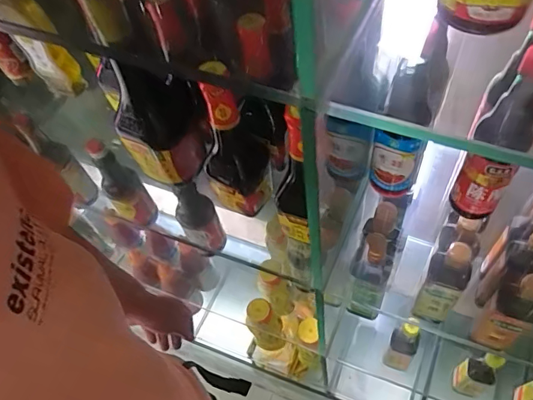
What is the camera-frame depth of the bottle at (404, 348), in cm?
92.2
